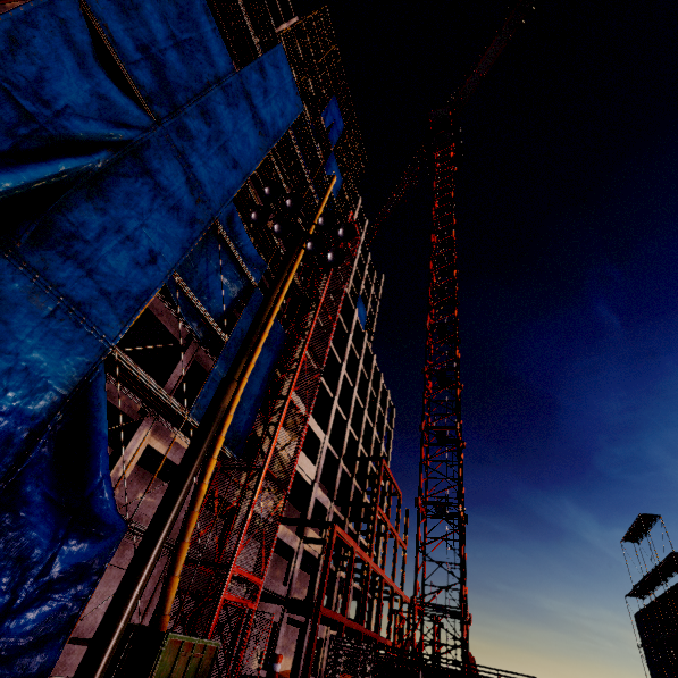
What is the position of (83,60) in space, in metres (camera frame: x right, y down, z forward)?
(-7.83, -8.52, 11.42)

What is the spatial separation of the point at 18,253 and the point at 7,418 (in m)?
4.17

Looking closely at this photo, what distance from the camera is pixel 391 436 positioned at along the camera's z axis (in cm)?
5084

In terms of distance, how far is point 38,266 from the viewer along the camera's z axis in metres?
9.97

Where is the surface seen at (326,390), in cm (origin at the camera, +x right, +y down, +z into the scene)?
(-109, 457, 3228)

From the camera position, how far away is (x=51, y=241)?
10337mm

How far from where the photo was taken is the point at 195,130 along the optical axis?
1621 centimetres

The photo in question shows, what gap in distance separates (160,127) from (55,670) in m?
18.6

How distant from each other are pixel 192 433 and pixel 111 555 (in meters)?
5.34

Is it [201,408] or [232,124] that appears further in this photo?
[232,124]

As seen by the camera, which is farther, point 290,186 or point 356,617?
point 356,617

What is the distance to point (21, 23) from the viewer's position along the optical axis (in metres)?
9.90

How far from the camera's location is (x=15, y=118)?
9581 mm

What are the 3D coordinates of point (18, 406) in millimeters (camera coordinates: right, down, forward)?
(-8019, 1689, 9292)

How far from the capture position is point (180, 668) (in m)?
9.78

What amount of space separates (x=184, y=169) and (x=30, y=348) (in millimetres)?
9394

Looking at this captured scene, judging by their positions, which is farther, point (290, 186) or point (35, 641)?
point (290, 186)

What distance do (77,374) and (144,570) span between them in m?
7.55

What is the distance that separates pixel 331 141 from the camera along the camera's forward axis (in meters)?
44.0

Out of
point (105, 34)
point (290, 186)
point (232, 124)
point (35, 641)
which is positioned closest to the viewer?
point (35, 641)

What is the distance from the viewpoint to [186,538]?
40.8 ft

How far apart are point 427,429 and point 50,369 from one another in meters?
23.2

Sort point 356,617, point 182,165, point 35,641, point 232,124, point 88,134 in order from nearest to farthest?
point 35,641 → point 88,134 → point 182,165 → point 232,124 → point 356,617
